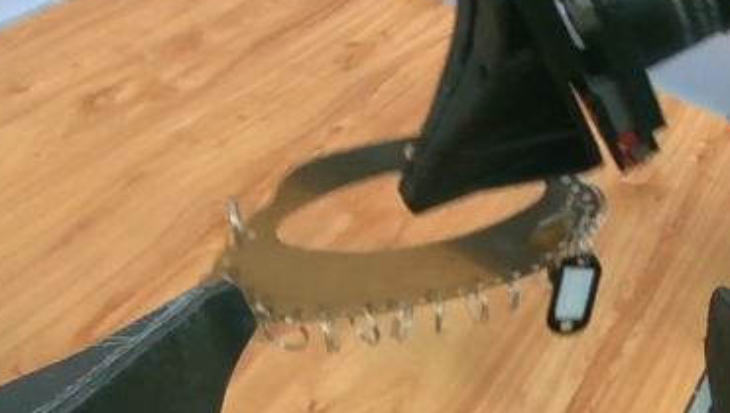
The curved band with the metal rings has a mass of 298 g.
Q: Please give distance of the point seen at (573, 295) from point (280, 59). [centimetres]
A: 53.0
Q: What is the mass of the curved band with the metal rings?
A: 298 g
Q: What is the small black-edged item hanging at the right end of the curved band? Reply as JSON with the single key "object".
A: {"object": "tag with a pale label"}
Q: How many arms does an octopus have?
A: An octopus has eight arms.
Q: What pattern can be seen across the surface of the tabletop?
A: Streaky wood grain
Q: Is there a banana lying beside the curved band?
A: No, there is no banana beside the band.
